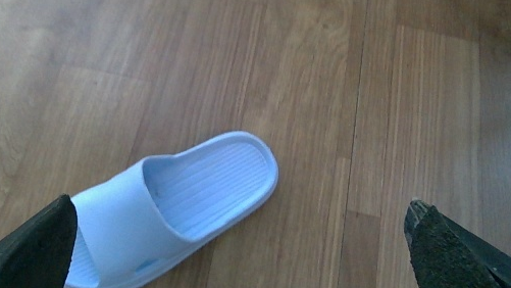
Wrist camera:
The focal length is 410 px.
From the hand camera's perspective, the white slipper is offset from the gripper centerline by 7.1 inches down.
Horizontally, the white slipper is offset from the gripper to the left.
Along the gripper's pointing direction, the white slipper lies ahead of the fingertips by 7.3 inches.
